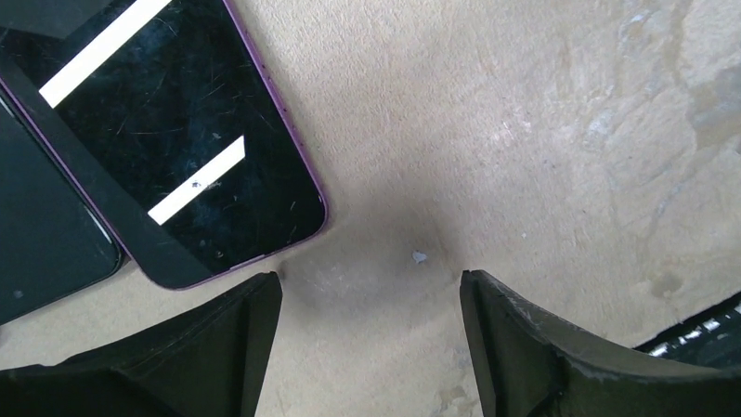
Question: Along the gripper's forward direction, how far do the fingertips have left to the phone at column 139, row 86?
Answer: Close to 2.9 cm.

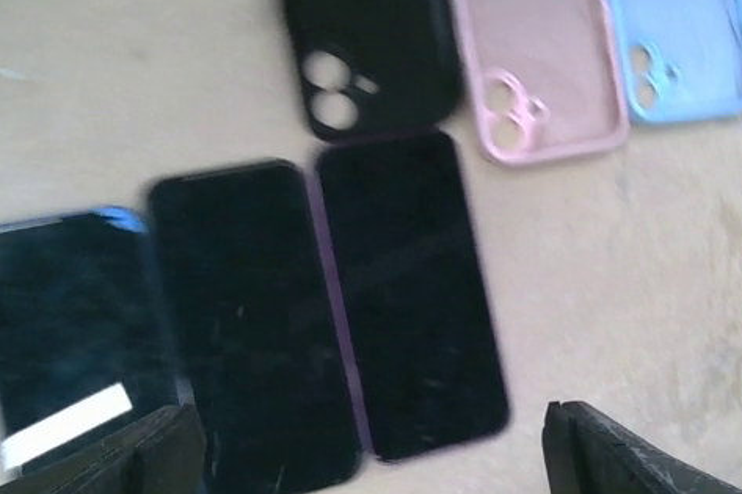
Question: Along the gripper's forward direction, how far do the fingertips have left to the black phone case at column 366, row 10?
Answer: Close to 22.3 cm.

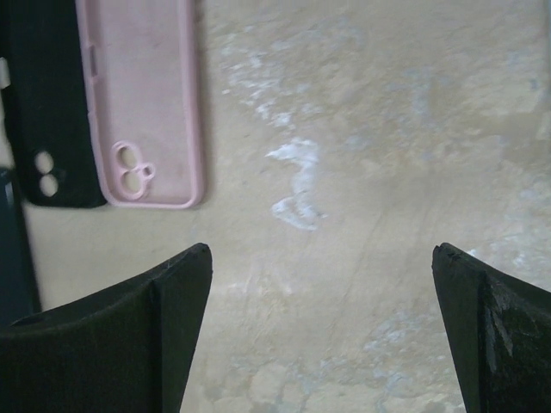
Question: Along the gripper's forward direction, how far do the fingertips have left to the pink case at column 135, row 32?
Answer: Close to 16.4 cm.

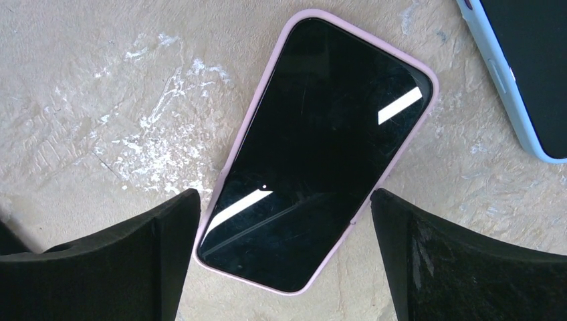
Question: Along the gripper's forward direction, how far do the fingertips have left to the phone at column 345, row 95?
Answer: Close to 2.6 cm.

